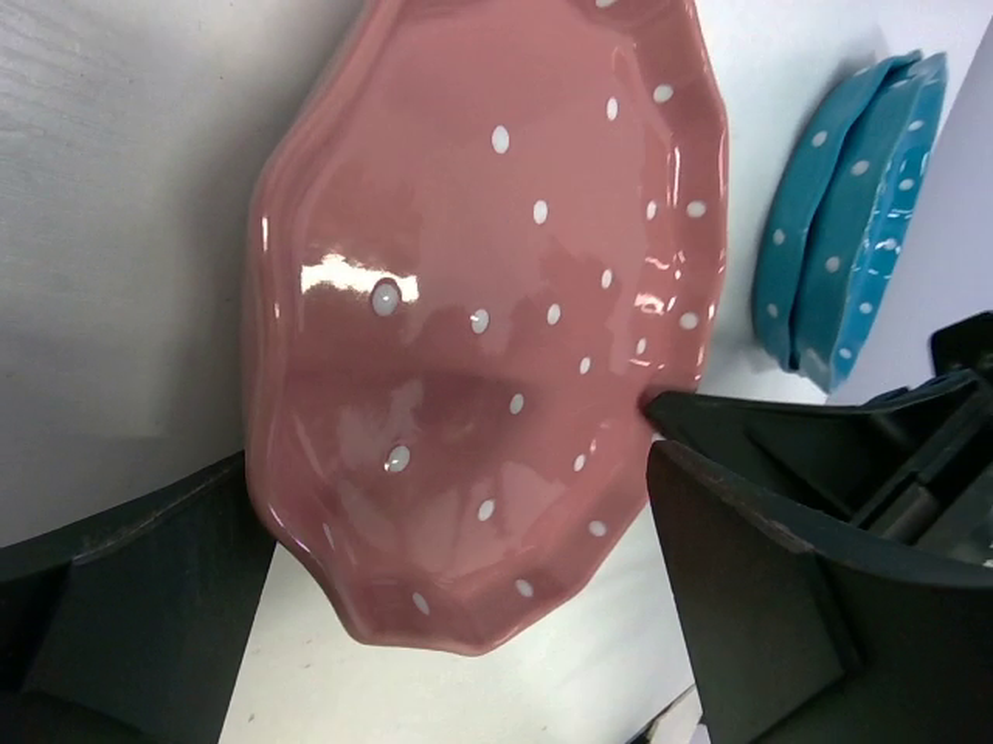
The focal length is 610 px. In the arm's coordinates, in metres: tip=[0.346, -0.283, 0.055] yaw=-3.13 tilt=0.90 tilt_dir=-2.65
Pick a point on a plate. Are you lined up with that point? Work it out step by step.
Plate: pixel (481, 310)
Spot straight below the gripper: (419, 424)
Gap right in the image ≈ 0.025 m
Gap up in the image ≈ 0.024 m
Image right, in the arm's axes = (cos(yaw), sin(yaw)) = (cos(-3.13), sin(-3.13)) = (-1.000, -0.012)
Image up, in the arm's axes = (-sin(yaw), cos(yaw)) = (0.012, -1.000)
Move = gap right × image right + gap up × image up = 0.025 × (-1.000, -0.012) + 0.024 × (0.012, -1.000) = (-0.025, -0.024) m
New position = tip + move = (0.346, -0.283) + (-0.025, -0.024) = (0.321, -0.307) m
Distance to move = √((-0.025)² + (-0.024)²) = 0.035 m
Lined up (within 0.02 m)? 0.035 ≥ 0.02, so no
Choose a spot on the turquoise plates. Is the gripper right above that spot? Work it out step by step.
Turquoise plates: pixel (846, 217)
Spot straight below the gripper: (419, 424)
Gap right in the image ≈ 0.244 m
Gap up in the image ≈ 0.015 m
Image right, in the arm's axes = (cos(yaw), sin(yaw)) = (cos(-3.13), sin(-3.13)) = (-1.000, -0.012)
Image up, in the arm's axes = (-sin(yaw), cos(yaw)) = (0.012, -1.000)
Move = gap right × image right + gap up × image up = 0.244 × (-1.000, -0.012) + 0.015 × (0.012, -1.000) = (-0.244, -0.018) m
New position = tip + move = (0.346, -0.283) + (-0.244, -0.018) = (0.102, -0.301) m
Distance to move = √((-0.244)² + (-0.018)²) = 0.245 m
Lined up (within 0.02 m)? 0.245 ≥ 0.02, so no
